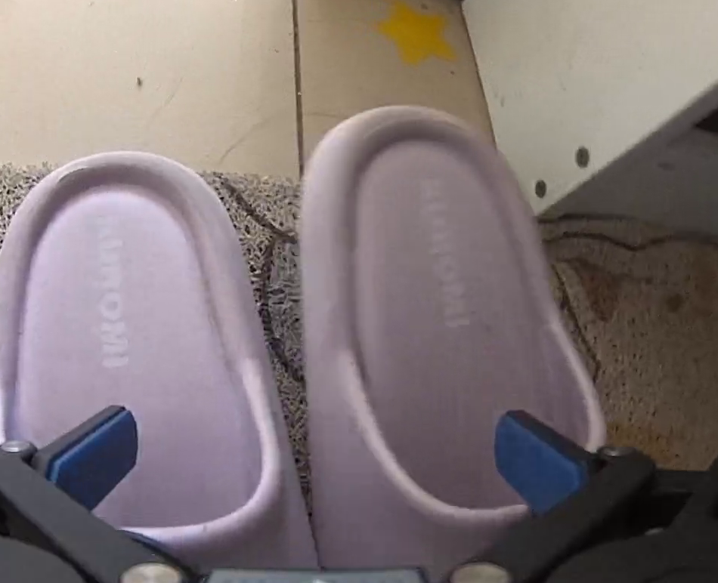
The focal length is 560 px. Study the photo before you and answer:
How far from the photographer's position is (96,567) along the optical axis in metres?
0.061

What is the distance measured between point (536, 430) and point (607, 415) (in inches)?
5.79

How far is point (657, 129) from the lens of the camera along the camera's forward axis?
0.541 ft

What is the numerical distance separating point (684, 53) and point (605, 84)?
0.042 meters

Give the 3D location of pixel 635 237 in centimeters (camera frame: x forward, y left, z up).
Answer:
(26.7, -14.3, 2.7)

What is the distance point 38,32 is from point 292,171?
0.141 m

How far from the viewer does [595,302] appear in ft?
0.813

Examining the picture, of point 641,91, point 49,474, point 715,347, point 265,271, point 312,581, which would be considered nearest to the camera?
point 312,581

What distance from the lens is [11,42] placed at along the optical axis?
0.681ft

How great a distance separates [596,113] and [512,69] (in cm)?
6.8

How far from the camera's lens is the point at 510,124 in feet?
0.822

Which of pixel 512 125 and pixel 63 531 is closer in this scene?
pixel 63 531

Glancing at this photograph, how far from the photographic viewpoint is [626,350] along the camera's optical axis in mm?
250

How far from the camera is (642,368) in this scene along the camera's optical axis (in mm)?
252

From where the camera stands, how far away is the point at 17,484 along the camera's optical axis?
7.4cm

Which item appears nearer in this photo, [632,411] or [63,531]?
[63,531]

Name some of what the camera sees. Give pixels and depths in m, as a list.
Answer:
- white shoe cabinet [653,7]: 0.156 m

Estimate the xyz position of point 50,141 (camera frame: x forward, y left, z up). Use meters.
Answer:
(0.201, 0.126, 0.062)
